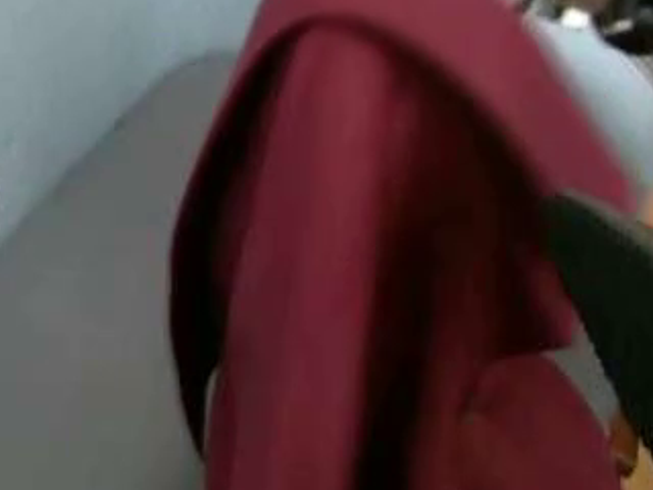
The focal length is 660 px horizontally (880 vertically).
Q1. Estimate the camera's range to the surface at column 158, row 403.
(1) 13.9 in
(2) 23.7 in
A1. 2

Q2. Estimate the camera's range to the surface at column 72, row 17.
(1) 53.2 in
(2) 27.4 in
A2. 2

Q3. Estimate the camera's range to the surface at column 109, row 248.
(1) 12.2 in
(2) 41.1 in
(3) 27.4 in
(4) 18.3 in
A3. 3

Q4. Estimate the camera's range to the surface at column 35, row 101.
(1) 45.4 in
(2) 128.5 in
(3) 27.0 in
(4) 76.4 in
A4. 3

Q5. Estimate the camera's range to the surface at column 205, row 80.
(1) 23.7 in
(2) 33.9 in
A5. 2

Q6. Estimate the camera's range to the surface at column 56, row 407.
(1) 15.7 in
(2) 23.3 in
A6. 2

